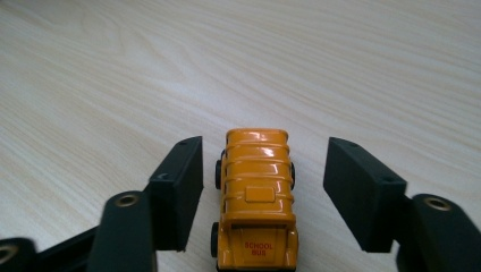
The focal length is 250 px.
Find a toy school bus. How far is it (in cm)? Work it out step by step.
Pixel: (258, 196)
Opposite edges: (221, 199), (293, 199)
Size in the image = 293 - 221 = 72 px
Real size ≈ 2.5 cm
Distance = focal length · real size / size in the image = 250 · 2.5 / 72 = 8.7 cm
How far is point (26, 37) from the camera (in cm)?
19.6
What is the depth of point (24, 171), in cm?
14.2
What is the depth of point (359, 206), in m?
0.075
